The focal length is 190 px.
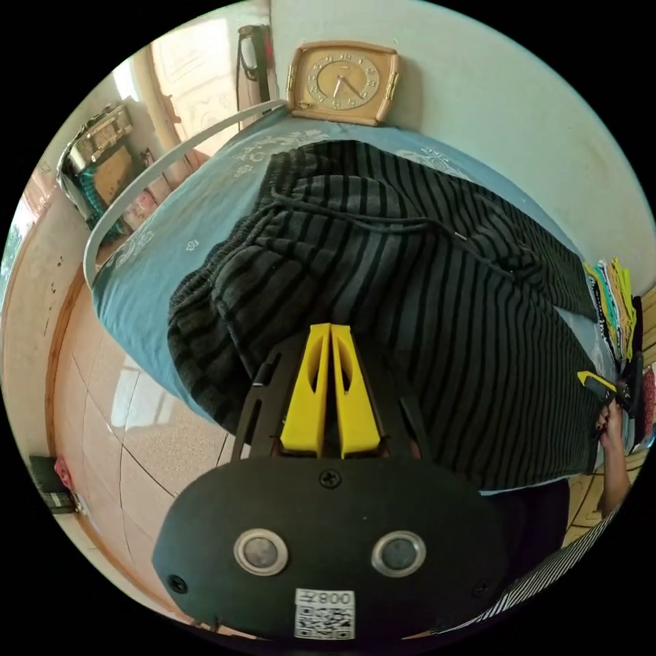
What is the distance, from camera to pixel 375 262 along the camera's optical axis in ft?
0.723

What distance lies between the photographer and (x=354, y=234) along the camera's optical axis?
0.235 metres

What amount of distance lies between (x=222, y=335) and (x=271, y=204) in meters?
0.200

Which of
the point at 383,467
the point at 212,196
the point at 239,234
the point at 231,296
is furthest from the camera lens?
the point at 212,196

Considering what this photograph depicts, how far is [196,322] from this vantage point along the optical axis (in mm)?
180

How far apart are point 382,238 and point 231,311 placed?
0.200 meters

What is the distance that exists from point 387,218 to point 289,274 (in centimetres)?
15.9

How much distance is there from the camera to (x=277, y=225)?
22.7cm

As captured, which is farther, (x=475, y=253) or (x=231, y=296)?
(x=475, y=253)

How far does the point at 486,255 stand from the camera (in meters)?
0.230

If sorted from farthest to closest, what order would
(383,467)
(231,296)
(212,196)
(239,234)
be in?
(212,196), (239,234), (231,296), (383,467)

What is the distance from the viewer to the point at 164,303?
0.772 feet

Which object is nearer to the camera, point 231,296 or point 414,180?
point 231,296

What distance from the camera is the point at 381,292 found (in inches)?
8.44

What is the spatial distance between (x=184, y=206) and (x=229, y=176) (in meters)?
0.129

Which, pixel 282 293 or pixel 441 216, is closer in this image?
pixel 282 293

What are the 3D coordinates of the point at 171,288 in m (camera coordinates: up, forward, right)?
(0.074, 0.243, -0.259)

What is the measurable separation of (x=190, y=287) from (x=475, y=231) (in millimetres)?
450

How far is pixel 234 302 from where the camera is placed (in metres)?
0.166

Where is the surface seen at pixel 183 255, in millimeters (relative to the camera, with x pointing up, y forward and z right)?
(137, 262, -258)

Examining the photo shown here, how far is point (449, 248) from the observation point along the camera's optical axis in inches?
9.39

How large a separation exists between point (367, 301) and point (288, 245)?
115 mm

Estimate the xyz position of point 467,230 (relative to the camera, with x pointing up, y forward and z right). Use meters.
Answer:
(0.179, 0.258, 0.237)
